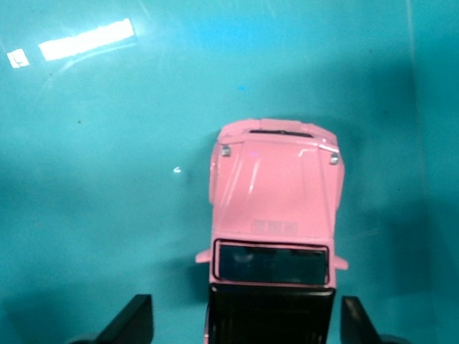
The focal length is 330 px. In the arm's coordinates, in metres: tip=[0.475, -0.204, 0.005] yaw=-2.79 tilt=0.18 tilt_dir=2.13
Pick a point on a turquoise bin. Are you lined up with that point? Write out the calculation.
Turquoise bin: pixel (124, 72)
Going straight down, the gripper lands at: (250, 304)
Error right in the image ≈ -0.049 m
Error up in the image ≈ 0.110 m
Image right, in the arm's axes = (cos(yaw), sin(yaw)) = (cos(-2.79), sin(-2.79)) = (-0.939, -0.344)
Image up, in the arm's axes = (-sin(yaw), cos(yaw)) = (0.344, -0.939)
Move = error right × image right + error up × image up = -0.049 × (-0.939, -0.344) + 0.110 × (0.344, -0.939) = (0.084, -0.086) m
New position = tip + move = (0.475, -0.204) + (0.084, -0.086) = (0.559, -0.290) m
Length of the move = √(0.084² + (-0.086)²) = 0.120 m
Lined up (within 0.02 m)? 0.120 ≥ 0.02, so no
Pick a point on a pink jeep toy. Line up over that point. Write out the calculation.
Pink jeep toy: pixel (276, 169)
Going straight down, the gripper lands at: (250, 304)
Error right in the image ≈ 0.013 m
Error up in the image ≈ 0.071 m
Image right, in the arm's axes = (cos(yaw), sin(yaw)) = (cos(-2.79), sin(-2.79)) = (-0.939, -0.344)
Image up, in the arm's axes = (-sin(yaw), cos(yaw)) = (0.344, -0.939)
Move = error right × image right + error up × image up = 0.013 × (-0.939, -0.344) + 0.071 × (0.344, -0.939) = (0.012, -0.071) m
New position = tip + move = (0.475, -0.204) + (0.012, -0.071) = (0.487, -0.275) m
Length of the move = √(0.012² + (-0.071)²) = 0.072 m
Already lined up (within 0.02 m)? 0.072 ≥ 0.02, so no
